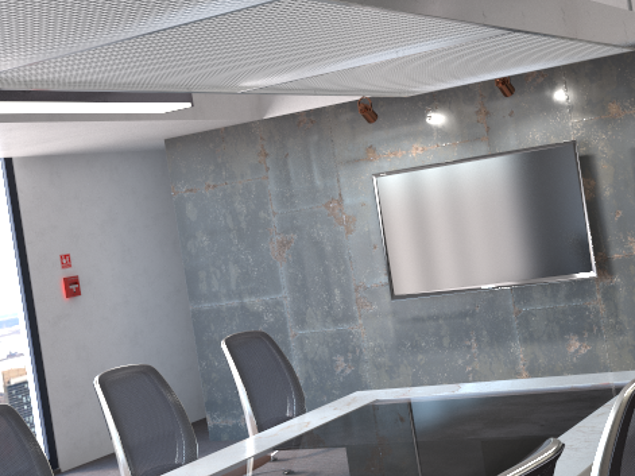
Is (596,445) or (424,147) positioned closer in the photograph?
(596,445)

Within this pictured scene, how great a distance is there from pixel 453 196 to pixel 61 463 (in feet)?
12.8

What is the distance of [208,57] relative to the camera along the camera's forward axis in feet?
13.8

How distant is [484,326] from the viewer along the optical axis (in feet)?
28.5

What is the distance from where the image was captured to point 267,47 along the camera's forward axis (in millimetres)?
4182

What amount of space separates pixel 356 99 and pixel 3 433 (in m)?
4.80

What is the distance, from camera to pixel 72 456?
996cm

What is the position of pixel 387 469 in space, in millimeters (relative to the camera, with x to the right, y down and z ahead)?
(259, 849, 4416)

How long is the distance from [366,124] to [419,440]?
4514 mm

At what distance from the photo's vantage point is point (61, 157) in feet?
33.6

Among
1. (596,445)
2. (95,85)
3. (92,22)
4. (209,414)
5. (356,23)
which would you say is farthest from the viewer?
(209,414)

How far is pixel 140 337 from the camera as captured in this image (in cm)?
1083

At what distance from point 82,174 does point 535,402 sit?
6120 millimetres

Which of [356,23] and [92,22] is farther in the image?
[356,23]

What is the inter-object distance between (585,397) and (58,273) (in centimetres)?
591

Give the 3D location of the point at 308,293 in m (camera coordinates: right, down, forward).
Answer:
(-0.07, 0.43, 9.46)

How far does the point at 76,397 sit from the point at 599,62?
5.06 meters

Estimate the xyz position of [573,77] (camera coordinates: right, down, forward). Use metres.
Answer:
(1.78, -1.11, 8.16)

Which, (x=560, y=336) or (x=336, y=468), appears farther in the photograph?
(x=560, y=336)

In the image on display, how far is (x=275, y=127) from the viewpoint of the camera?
9.47 meters

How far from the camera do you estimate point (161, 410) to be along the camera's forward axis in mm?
5542

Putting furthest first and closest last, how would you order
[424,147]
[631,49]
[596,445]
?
[424,147] → [631,49] → [596,445]

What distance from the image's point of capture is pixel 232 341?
623cm
